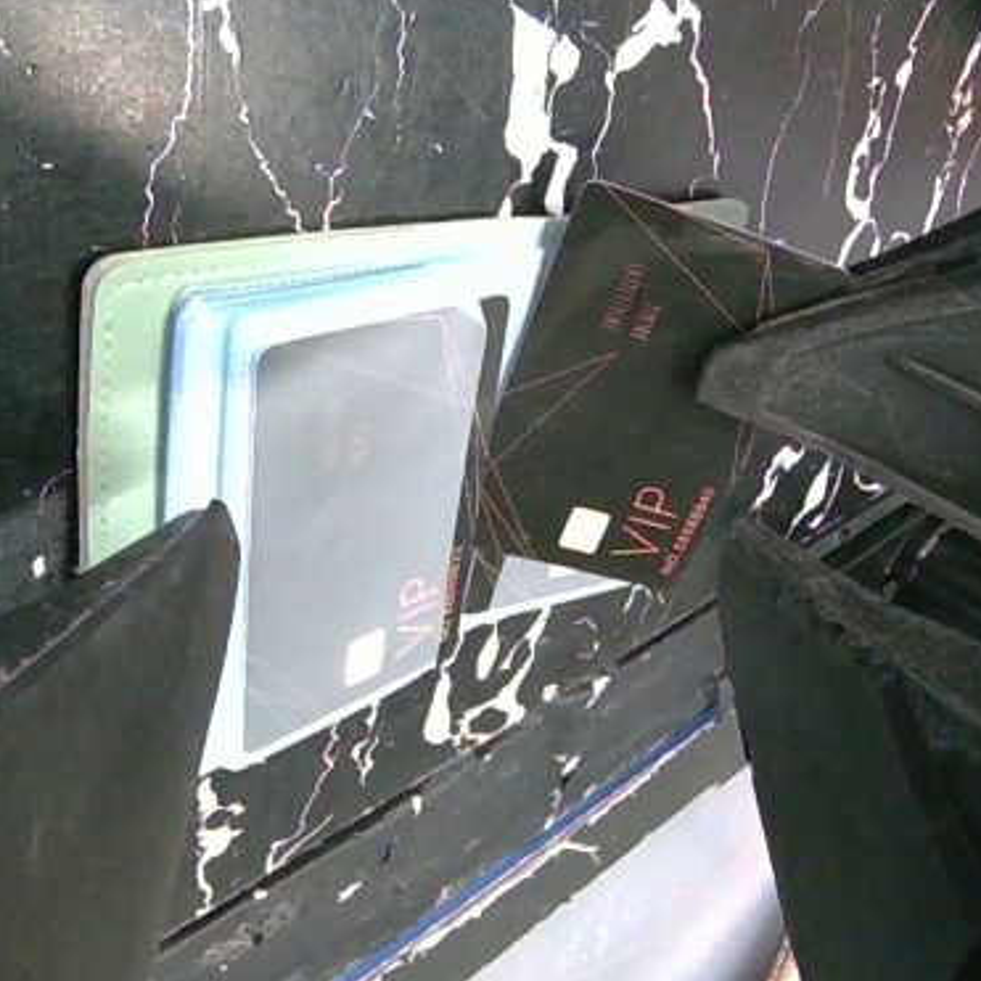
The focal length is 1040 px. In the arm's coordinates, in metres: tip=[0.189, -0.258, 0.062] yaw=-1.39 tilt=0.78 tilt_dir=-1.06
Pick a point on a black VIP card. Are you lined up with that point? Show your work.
Black VIP card: pixel (612, 477)
Going straight down, the gripper lands at: (317, 413)
Gap right in the image ~ 0.058 m
Gap up in the image ~ -0.038 m
Image right, in the arm's axes = (cos(yaw), sin(yaw)) = (cos(-1.39), sin(-1.39)) = (0.180, -0.984)
Image up, in the arm's axes = (-sin(yaw), cos(yaw)) = (0.984, 0.180)
Move = gap right * image right + gap up * image up = 0.058 * (0.180, -0.984) + (-0.038) * (0.984, 0.180) = (-0.027, -0.064) m
Goal = tip + move = (0.189, -0.258) + (-0.027, -0.064) = (0.162, -0.322) m
Distance to move = sqrt((-0.027)**2 + (-0.064)**2) = 0.069 m
Lined up (within 0.02 m)? 0.069 >= 0.02, so no
